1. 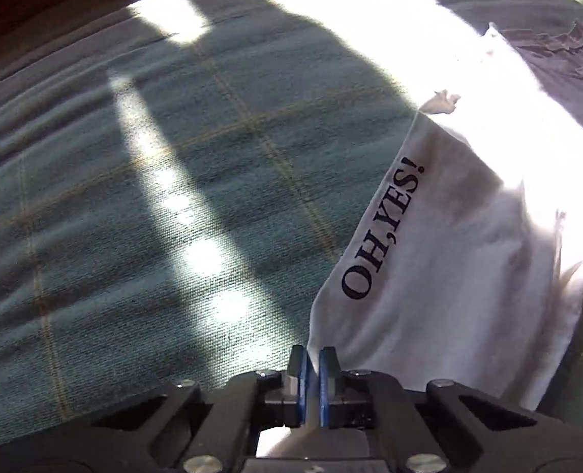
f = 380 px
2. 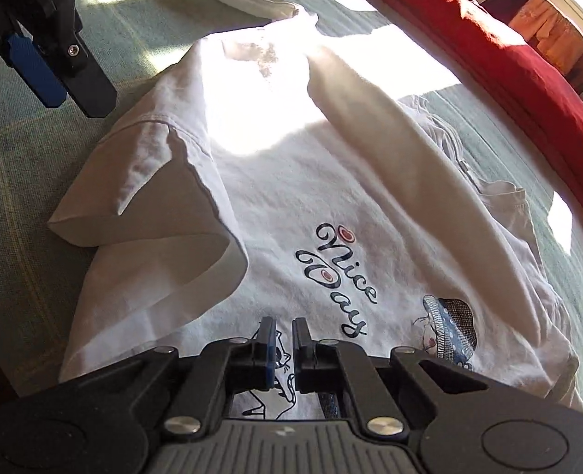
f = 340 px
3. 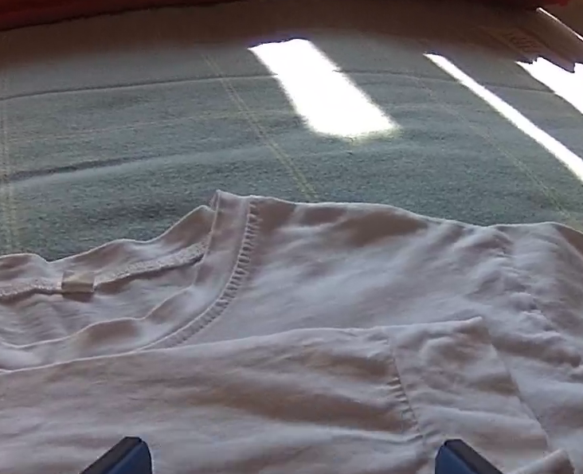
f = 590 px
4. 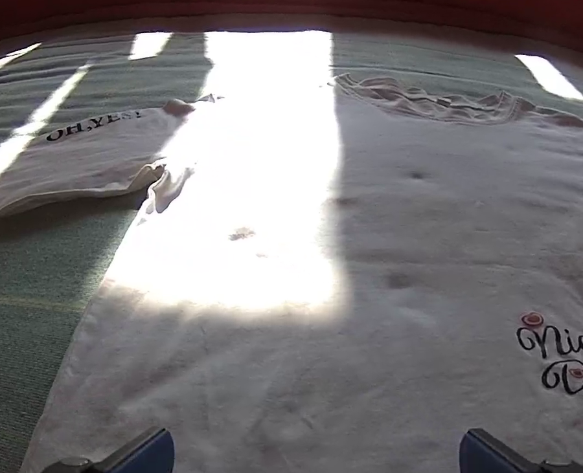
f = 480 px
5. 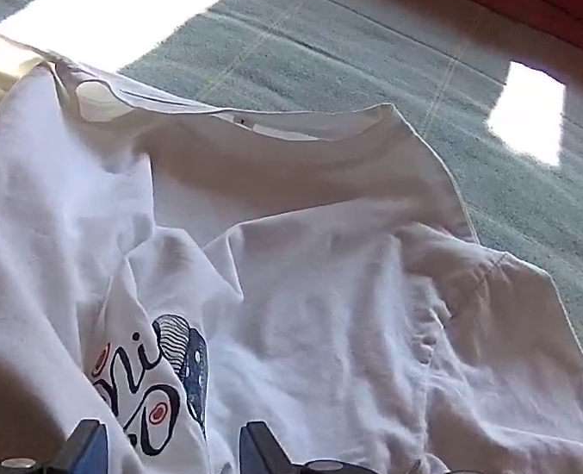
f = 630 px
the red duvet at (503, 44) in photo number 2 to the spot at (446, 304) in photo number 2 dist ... 27.0 inches
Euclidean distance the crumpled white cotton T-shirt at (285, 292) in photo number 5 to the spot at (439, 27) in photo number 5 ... 16.3 inches
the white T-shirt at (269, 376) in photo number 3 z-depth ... 8.5 inches
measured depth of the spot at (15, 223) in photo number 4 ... 11.8 inches
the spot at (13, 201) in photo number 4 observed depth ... 11.9 inches
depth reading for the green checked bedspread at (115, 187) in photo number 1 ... 8.4 inches
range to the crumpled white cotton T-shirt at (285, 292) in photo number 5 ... 13.8 inches
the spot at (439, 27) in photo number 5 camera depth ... 25.1 inches
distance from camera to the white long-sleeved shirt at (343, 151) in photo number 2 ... 11.0 inches
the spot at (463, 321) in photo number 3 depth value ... 9.8 inches
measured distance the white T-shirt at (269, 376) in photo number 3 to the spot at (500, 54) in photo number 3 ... 20.1 inches
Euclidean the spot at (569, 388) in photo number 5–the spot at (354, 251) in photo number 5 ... 6.1 inches
